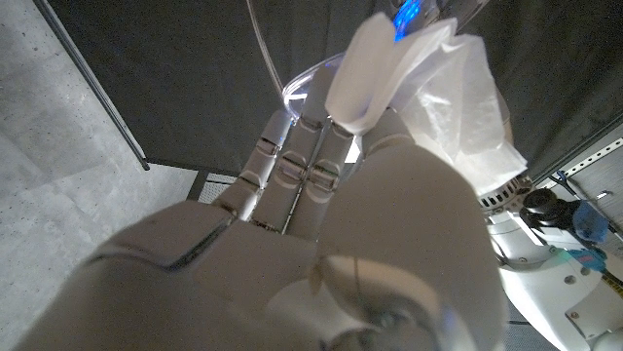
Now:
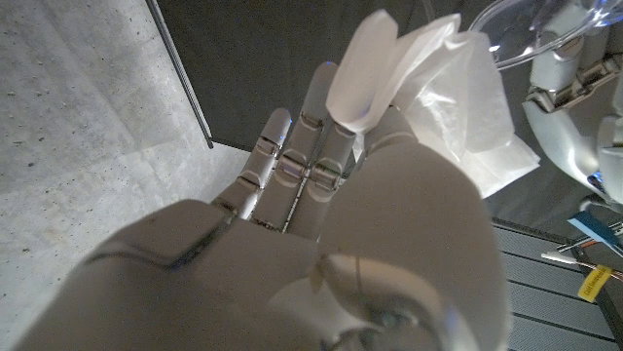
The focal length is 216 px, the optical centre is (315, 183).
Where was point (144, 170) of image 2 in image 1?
[60, 203]
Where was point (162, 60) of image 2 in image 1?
[72, 78]
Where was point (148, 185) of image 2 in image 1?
[67, 221]
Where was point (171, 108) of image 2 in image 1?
[92, 131]
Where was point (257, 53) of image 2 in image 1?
[185, 69]
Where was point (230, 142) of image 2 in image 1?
[169, 162]
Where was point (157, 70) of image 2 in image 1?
[67, 89]
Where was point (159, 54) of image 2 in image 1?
[67, 71]
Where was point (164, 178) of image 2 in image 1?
[90, 210]
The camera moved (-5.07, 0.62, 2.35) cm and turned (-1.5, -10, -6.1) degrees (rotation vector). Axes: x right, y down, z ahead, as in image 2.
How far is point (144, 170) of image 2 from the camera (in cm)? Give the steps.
In image 1: (60, 203)
Lens distortion: small
Without the rotation = (60, 203) rotated by (1.5, 10, 6.1) degrees = (135, 174)
Disparity in x = 135 - 144 = -9 px, too small to triangulate
Estimated depth ~ 78.0 cm
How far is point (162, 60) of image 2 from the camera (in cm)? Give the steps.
In image 1: (72, 78)
Lens distortion: small, but non-square pixels can throw off triangulation
Estimated depth ~ 73.6 cm
